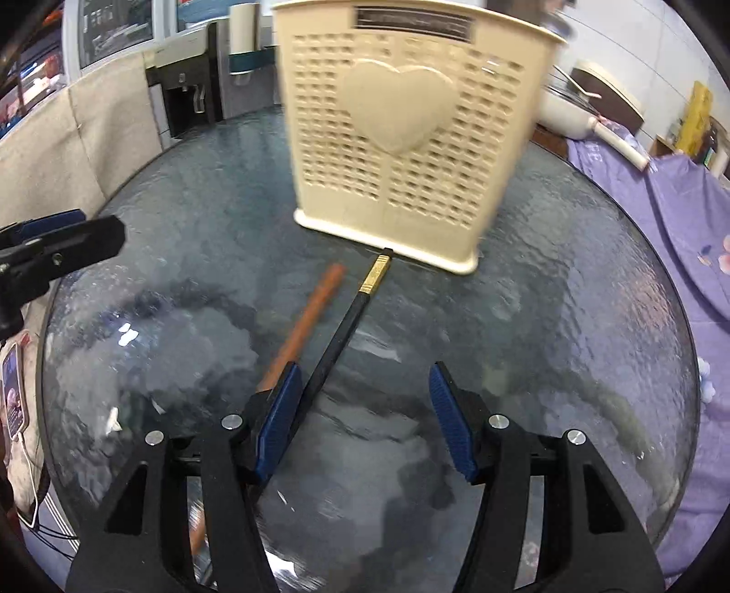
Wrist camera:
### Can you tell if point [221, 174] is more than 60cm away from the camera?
nope

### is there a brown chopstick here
yep

